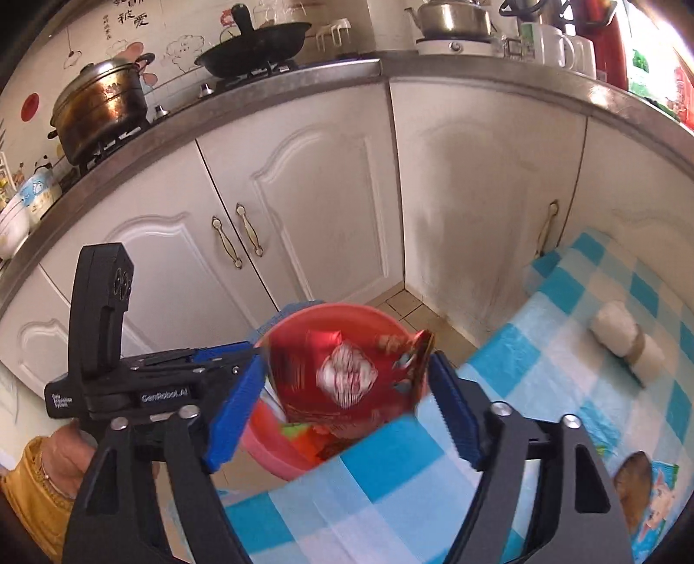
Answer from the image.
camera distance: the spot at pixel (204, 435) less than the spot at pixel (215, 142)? yes
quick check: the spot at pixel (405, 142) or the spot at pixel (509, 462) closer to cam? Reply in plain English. The spot at pixel (509, 462) is closest.
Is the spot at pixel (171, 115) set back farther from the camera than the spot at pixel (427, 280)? no
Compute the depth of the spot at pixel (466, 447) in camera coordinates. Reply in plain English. Approximately 6.8cm.
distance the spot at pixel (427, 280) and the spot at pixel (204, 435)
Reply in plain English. Estimated: 77.2cm.
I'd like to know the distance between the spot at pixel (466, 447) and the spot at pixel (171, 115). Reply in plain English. The distance is about 50.7cm.
